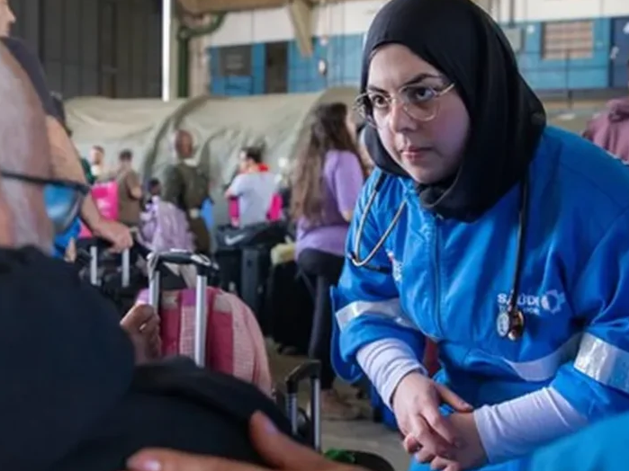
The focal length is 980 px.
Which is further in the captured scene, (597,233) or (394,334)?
(394,334)

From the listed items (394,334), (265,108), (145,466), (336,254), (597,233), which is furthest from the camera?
(265,108)

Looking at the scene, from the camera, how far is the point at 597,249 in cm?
137

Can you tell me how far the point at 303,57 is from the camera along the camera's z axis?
14.0 m

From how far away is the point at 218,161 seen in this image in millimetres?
10375

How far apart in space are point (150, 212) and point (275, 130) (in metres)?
2.87

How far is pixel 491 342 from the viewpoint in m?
1.49

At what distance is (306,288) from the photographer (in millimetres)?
6386

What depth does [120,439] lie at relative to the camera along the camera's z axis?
78 cm

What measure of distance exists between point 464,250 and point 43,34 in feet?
44.2

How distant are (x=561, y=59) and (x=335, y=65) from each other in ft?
10.7

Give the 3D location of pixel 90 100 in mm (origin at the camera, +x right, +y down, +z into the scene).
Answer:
(-2814, -1701, 12369)

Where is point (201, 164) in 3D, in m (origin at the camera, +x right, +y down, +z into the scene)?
(-1.20, -0.76, 10.43)

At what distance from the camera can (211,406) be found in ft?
2.80

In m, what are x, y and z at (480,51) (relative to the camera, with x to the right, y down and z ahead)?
(0.26, -0.29, 1.52)

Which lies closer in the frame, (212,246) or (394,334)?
(394,334)

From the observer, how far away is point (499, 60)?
1.52 metres

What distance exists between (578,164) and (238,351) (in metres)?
1.36

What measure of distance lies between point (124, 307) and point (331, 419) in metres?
1.28

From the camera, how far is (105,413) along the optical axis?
0.77 metres

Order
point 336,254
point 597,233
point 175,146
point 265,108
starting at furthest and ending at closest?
point 265,108 → point 175,146 → point 336,254 → point 597,233

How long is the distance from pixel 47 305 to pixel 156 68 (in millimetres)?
15477
